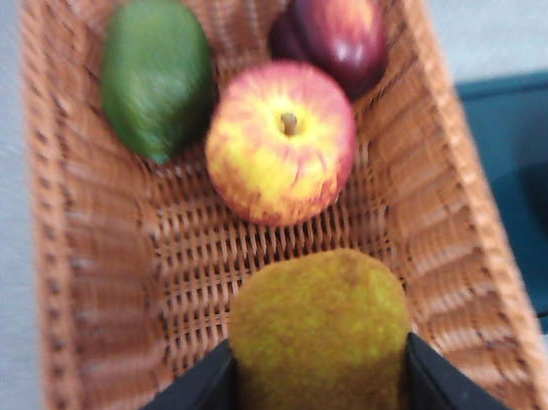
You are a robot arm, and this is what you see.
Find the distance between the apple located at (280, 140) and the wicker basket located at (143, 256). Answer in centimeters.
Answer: about 9.7 cm
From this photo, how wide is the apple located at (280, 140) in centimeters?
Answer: about 6.2 cm
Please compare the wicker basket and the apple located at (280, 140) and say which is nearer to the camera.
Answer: the apple
